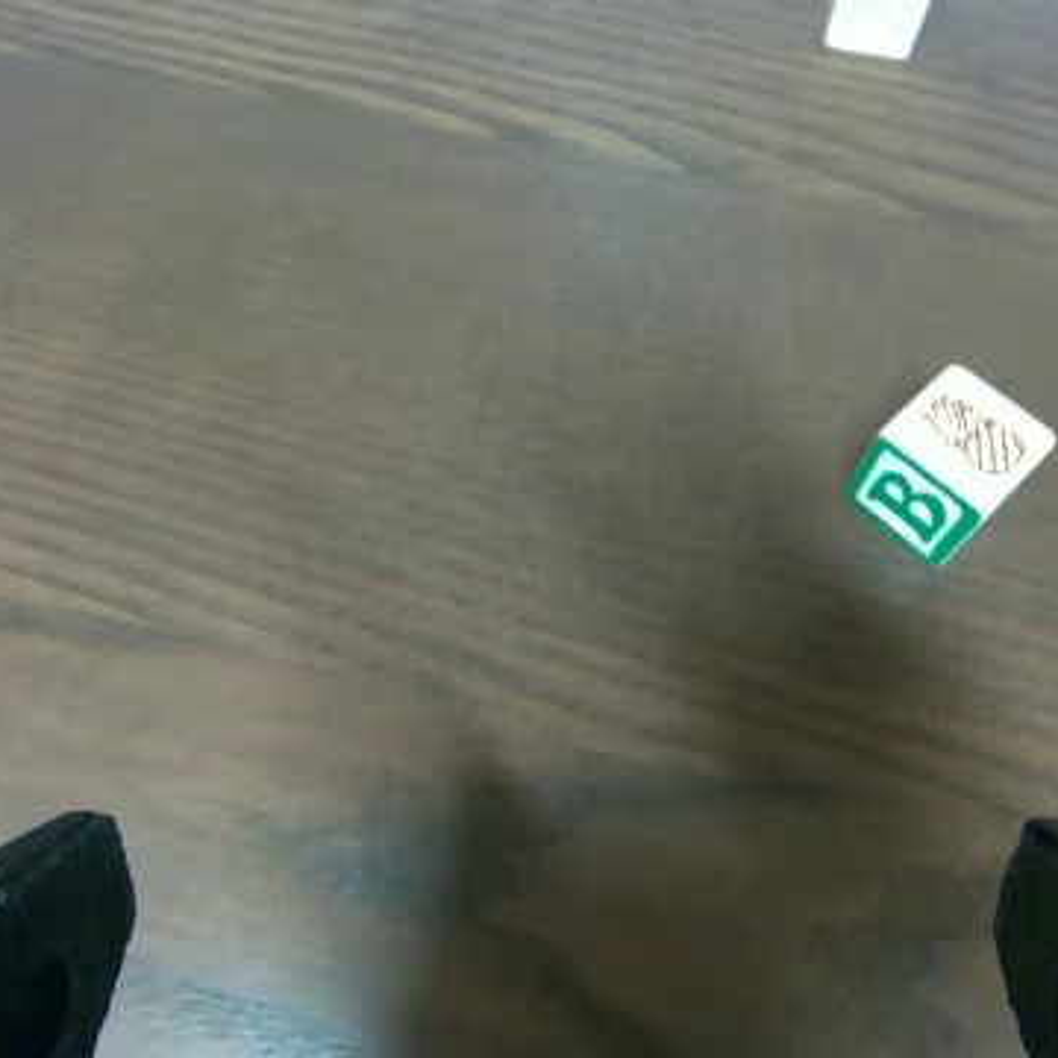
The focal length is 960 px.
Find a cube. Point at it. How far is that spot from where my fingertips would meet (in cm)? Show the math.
Where the fingertips would meet: at (547, 868), depth ≈ 9.5 cm
Cube: at (956, 451), depth ≈ 21.7 cm
Ahead = object depth − fingertip depth = 21.7 − 9.5 = 12.2 cm
Right of the fingertips ≈ 9.2 cm
Down from the fingertips ≈ -5.2 cm
Straight-line distance = √(ahead² + right² + down²) = √(12.2² + 9.2² + (-5.2)²) = 16.1 cm
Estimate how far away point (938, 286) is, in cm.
28.0
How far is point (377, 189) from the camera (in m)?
0.29
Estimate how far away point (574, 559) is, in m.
0.23
